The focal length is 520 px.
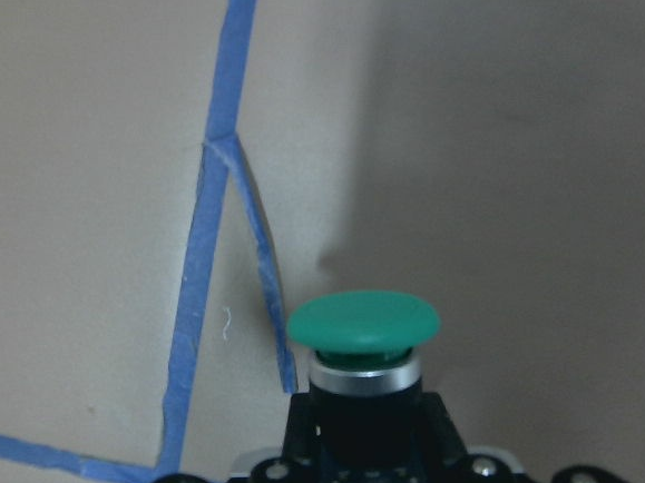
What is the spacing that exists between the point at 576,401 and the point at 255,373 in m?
0.11

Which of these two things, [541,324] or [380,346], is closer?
[380,346]

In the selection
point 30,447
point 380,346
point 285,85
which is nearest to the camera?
point 380,346

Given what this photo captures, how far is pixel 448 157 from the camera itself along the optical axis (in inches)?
6.75

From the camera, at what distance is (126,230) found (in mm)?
181

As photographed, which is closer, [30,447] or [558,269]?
[558,269]

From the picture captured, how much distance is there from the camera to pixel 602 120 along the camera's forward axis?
0.17 metres

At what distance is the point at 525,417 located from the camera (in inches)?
7.20

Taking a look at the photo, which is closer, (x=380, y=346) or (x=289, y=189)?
(x=380, y=346)

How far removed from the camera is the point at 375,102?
0.558ft

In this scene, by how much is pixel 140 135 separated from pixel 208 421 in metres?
0.10

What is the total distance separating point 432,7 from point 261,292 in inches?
4.32

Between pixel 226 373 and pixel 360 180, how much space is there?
0.08 metres

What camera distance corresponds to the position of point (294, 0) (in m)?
0.17

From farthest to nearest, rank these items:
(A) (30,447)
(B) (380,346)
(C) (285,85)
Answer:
(A) (30,447), (C) (285,85), (B) (380,346)

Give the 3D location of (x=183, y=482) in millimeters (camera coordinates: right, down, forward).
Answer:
(-29, 50, 107)

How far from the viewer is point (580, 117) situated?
167 mm

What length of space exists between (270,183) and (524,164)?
0.09 m

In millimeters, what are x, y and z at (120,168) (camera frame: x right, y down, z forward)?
(-69, -25, 178)

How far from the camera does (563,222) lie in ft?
0.57

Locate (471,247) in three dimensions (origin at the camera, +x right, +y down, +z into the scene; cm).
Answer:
(5.1, 0.2, 17.5)

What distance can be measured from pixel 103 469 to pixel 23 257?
0.276ft

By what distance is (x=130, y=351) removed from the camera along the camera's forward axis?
0.614 feet
